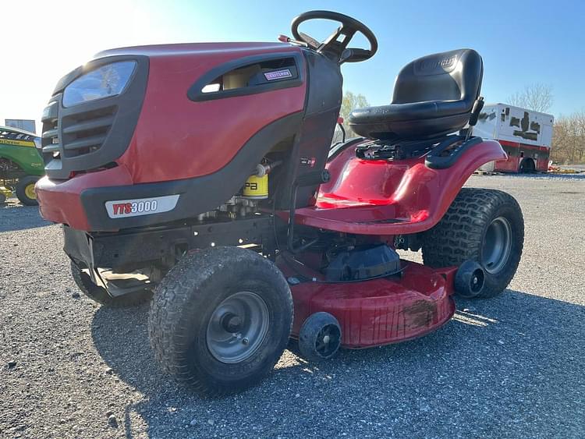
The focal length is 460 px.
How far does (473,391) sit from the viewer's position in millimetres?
2258

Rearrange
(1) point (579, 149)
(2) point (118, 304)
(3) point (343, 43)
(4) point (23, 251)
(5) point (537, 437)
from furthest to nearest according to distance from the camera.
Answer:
(1) point (579, 149) > (4) point (23, 251) > (2) point (118, 304) > (3) point (343, 43) > (5) point (537, 437)

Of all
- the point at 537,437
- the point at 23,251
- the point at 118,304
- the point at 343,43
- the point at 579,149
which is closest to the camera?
the point at 537,437

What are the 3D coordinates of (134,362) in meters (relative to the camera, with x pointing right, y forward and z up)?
(-0.87, 2.52, -0.79)

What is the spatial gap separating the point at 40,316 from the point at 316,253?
1.96 m

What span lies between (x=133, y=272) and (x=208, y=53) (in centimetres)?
134

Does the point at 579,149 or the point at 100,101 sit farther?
the point at 579,149

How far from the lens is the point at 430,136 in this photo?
3.65 m

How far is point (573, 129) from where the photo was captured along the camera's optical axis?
49.4 meters

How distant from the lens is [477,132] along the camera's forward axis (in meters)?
20.7

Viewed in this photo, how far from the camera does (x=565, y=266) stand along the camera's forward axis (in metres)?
4.77

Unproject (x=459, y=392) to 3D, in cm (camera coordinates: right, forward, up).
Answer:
(82, 225, -85)

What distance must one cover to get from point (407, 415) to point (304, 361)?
695 millimetres

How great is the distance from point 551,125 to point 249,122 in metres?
25.5

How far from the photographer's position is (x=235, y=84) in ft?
7.45

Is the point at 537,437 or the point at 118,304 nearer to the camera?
the point at 537,437

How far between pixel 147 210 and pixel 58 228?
5.85 m

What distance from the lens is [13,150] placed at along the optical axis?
32.7ft

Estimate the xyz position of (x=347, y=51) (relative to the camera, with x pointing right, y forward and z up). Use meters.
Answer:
(0.32, 2.68, 0.98)

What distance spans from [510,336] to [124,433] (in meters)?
2.34

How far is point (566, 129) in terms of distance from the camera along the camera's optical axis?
4856cm

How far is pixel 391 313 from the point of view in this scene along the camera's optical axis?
2.55 m

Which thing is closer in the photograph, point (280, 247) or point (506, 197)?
point (280, 247)
